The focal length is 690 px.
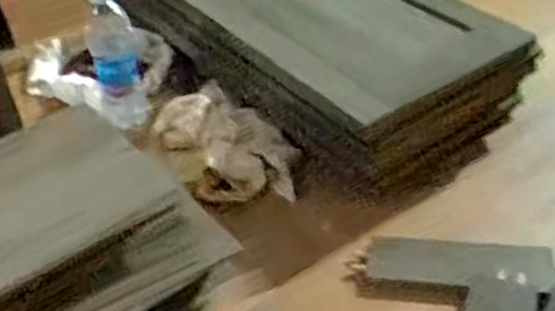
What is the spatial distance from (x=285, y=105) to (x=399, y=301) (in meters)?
0.344

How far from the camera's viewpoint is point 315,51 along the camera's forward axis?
1147 mm

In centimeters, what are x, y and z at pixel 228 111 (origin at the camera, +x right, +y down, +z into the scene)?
(-6.9, -6.2, 97.2)

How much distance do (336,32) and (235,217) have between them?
346mm

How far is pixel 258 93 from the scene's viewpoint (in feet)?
3.394

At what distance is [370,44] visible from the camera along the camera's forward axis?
1023 millimetres

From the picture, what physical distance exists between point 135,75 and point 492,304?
605 millimetres

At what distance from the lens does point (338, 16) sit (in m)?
1.084

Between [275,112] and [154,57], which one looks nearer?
[275,112]

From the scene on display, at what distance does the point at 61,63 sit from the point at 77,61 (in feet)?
0.117

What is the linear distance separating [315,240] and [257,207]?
0.089m

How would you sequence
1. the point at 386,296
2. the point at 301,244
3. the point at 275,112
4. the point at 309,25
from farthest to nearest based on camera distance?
the point at 309,25, the point at 275,112, the point at 301,244, the point at 386,296

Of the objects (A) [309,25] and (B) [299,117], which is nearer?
(B) [299,117]

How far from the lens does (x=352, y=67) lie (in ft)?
3.555

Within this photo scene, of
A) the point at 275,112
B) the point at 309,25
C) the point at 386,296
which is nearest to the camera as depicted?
the point at 386,296

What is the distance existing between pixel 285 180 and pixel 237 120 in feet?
0.367

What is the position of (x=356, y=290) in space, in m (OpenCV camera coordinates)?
(0.090, 0.154, 0.802)

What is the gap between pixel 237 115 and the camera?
0.968m

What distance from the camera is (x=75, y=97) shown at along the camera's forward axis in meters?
1.113

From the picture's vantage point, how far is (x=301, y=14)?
115.7 centimetres

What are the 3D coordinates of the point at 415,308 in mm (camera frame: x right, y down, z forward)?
(147, 164, 758)

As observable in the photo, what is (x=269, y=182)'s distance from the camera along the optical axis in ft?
3.065

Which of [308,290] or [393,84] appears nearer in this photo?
[308,290]
